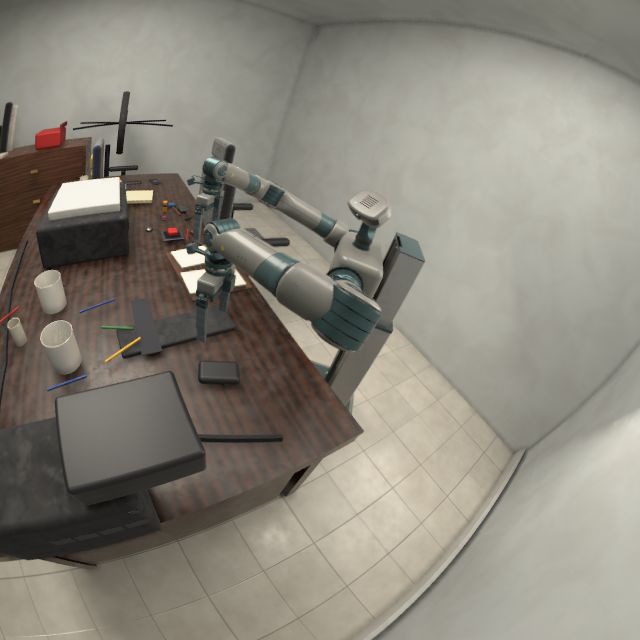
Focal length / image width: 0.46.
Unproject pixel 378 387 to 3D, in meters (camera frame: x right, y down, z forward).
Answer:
(0.445, 0.514, 2.181)

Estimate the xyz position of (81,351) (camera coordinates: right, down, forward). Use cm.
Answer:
(-82.7, 10.9, 78.8)

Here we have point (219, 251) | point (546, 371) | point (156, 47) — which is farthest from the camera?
point (156, 47)

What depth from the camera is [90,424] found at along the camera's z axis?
1.144 feet

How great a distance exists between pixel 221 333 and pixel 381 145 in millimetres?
2503

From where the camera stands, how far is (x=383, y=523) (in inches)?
53.58

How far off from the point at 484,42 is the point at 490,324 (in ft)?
7.990

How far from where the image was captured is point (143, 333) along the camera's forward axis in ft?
3.029

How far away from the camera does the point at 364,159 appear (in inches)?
107.96

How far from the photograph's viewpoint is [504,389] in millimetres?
2040

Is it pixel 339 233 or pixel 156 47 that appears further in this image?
pixel 156 47

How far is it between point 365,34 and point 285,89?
1.473m

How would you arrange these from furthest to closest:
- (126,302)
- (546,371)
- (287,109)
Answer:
1. (287,109)
2. (546,371)
3. (126,302)

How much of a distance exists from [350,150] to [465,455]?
123.20 inches

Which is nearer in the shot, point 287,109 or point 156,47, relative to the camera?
point 156,47

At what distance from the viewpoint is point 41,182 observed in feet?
5.739

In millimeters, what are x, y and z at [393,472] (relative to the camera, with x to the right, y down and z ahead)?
(460, 955, 1644)

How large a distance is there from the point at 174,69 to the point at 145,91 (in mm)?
436

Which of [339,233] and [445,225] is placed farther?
[445,225]

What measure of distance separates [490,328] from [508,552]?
1672 millimetres

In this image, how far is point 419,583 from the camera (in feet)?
3.444

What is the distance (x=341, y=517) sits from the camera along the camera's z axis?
134.2 cm

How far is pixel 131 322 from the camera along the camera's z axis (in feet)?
3.169
